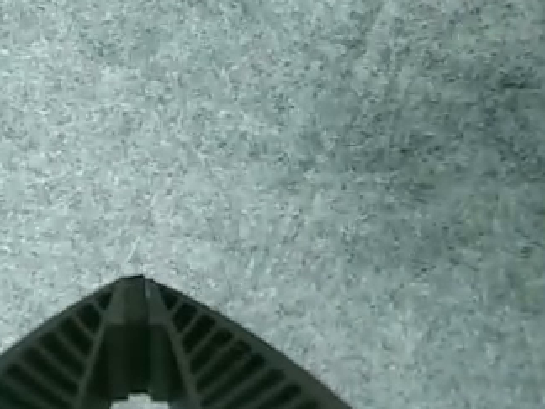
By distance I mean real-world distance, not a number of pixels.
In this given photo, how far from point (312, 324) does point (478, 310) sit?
0.05 m

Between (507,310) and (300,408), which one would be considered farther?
(507,310)

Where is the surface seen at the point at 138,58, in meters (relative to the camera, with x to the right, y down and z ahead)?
(-0.038, -0.042, 0.214)

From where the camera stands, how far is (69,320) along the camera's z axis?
11.5cm

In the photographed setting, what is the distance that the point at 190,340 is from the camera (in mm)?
114

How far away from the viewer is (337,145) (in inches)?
8.58

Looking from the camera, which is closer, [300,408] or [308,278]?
[300,408]

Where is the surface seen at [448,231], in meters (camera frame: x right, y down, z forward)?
(0.049, 0.007, 0.222)

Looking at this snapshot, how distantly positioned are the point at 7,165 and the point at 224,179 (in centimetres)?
6.4

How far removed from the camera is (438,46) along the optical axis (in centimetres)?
21.5

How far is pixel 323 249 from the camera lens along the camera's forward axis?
0.22 meters

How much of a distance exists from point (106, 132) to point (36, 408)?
133 mm

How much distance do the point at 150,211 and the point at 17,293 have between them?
48mm

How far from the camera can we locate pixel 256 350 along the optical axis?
0.11 meters

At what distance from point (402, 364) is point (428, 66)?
8.5 cm

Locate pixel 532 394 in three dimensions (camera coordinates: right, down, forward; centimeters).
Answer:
(7.3, 5.4, 22.8)

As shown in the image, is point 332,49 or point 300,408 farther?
point 332,49

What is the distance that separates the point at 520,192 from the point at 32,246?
0.14 meters

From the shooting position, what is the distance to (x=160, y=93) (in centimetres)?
21.5

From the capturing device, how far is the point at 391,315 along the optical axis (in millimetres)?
224

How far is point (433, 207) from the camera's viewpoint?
221 millimetres
